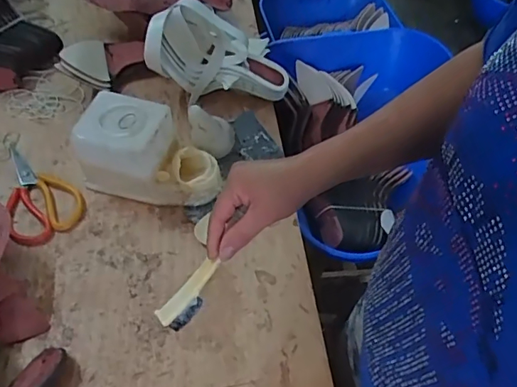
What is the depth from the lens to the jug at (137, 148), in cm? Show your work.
Opposite edges: (70, 133), (219, 168)
Real size parallel to the image plane: about 23.0 cm
Size in pixels = sqrt((219 - 70)^2 + (168 - 133)^2) = 153 px
Focal length: about 490 px
Depth = focal length * real size / size in pixels = 490 * 23.0 / 153 = 73.7 cm
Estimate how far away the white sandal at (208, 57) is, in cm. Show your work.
Opposite edges: (149, 23), (283, 97)
Real size parallel to the image plane: about 27.4 cm
Size in pixels = sqrt((283 - 149)^2 + (97 - 23)^2) = 153 px
Depth = focal length * real size / size in pixels = 490 * 27.4 / 153 = 87.8 cm
